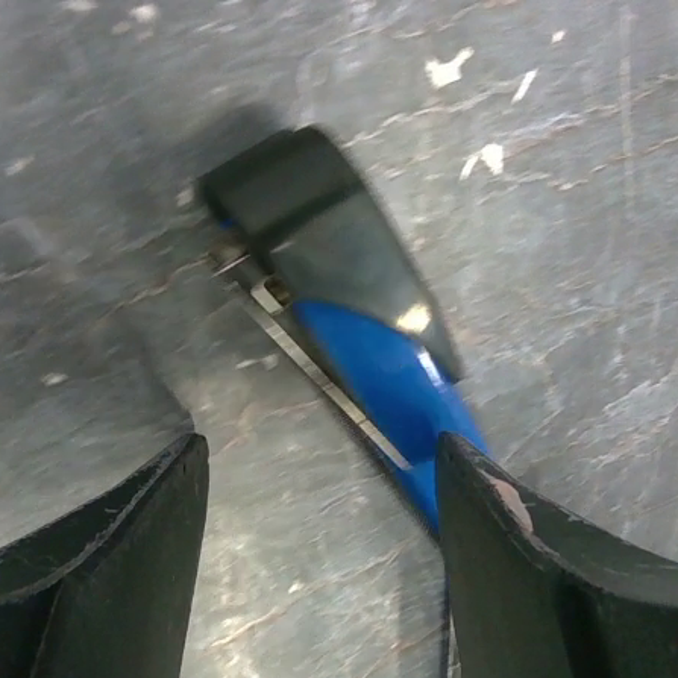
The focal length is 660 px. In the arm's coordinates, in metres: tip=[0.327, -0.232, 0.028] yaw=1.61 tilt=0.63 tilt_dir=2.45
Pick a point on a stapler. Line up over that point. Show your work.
Stapler: at (357, 319)
Spot straight below the gripper: (289, 415)
Gap right in the image ≈ 0.006 m
Gap up in the image ≈ 0.032 m
Image right, in the arm's axes = (cos(yaw), sin(yaw)) = (cos(1.61), sin(1.61)) = (-0.039, 0.999)
Image up, in the arm's axes = (-sin(yaw), cos(yaw)) = (-0.999, -0.039)
Move = gap right × image right + gap up × image up = 0.006 × (-0.039, 0.999) + 0.032 × (-0.999, -0.039) = (-0.032, 0.005) m
New position = tip + move = (0.327, -0.232) + (-0.032, 0.005) = (0.295, -0.227) m
Length of the move = √((-0.032)² + 0.005²) = 0.032 m
Already lined up (within 0.02 m)? 0.032 ≥ 0.02, so no
